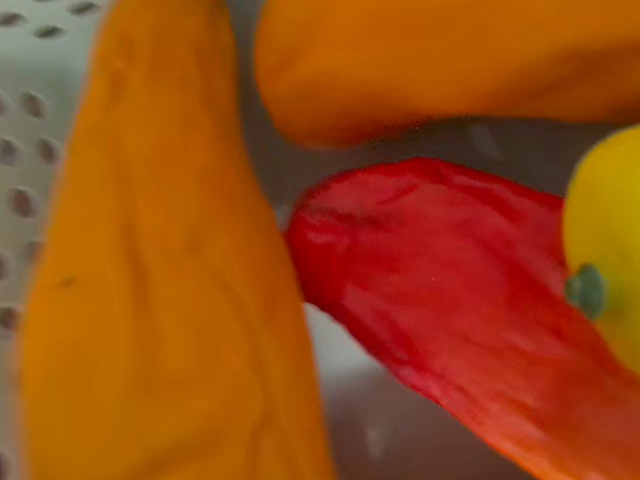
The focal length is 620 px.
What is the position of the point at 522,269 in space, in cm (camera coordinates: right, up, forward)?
(3.5, -0.4, 11.3)

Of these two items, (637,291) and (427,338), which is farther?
(427,338)

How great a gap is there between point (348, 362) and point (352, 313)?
0.160 feet

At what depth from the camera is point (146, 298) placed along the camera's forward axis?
0.10 meters

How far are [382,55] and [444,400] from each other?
2.42 inches

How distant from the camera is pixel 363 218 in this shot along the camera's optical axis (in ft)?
0.41

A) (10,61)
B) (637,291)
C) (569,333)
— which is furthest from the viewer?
(10,61)

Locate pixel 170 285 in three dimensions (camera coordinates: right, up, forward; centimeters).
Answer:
(-2.7, -0.7, 10.7)

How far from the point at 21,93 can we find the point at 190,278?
97 mm

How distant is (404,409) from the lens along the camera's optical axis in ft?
0.54

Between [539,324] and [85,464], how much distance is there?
3.08 inches

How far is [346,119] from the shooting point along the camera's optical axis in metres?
0.13

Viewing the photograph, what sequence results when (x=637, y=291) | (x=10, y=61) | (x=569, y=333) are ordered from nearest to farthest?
(x=637, y=291) < (x=569, y=333) < (x=10, y=61)

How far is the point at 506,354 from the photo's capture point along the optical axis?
0.11m

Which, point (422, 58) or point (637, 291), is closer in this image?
point (637, 291)

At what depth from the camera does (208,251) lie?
0.11m

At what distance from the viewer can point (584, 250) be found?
0.307 ft

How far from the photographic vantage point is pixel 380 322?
4.78 inches

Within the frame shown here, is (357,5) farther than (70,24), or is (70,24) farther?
(70,24)

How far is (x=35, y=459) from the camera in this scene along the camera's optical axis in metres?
0.10

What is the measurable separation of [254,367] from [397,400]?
2.71 inches

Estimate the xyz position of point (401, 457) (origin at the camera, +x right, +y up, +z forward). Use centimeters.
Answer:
(2.0, -5.2, 16.7)

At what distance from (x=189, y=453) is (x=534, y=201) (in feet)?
0.23
